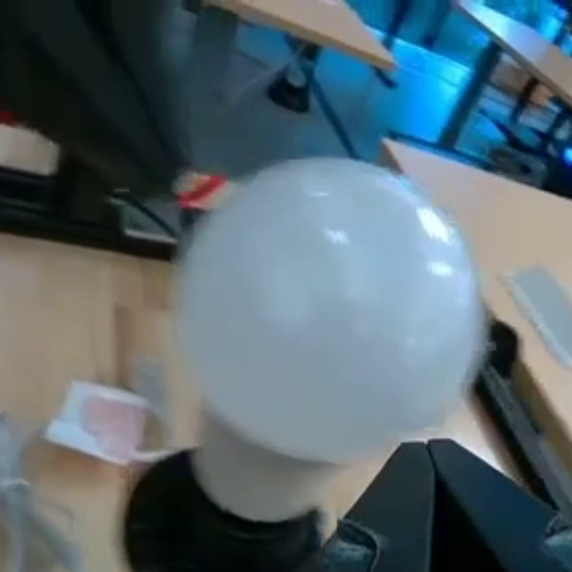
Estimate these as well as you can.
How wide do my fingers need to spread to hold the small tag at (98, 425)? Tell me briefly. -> Looks like 0.053 meters.
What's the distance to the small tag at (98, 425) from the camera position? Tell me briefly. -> Around 0.415 meters.
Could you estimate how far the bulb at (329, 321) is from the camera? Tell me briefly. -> Depth: 0.106 meters.
